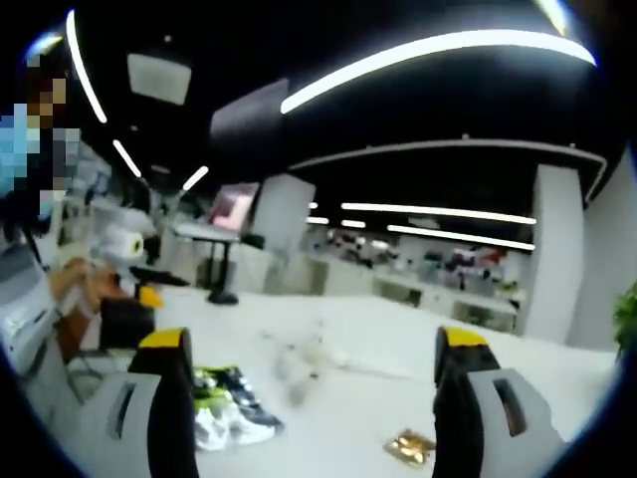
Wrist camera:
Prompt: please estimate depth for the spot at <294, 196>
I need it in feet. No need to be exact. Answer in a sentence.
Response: The spot at <294, 196> has a depth from the camera of 17 feet.

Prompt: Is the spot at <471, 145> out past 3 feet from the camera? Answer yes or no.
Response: yes

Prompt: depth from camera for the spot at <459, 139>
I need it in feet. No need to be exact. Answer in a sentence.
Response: The z-distance from the camera to the spot at <459, 139> is 7 feet.

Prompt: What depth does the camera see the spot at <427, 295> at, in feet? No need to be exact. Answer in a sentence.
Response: Looking through the camera, the spot at <427, 295> is about 7 feet away.

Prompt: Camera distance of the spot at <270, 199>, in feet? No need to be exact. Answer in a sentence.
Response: The spot at <270, 199> has a depth from the camera of 16 feet.

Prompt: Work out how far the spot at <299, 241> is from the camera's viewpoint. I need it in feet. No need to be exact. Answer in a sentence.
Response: Along the camera's viewing axis, the spot at <299, 241> is 16 feet out.

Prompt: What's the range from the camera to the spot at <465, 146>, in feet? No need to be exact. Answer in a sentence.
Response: From the lens, the spot at <465, 146> is about 7 feet away.

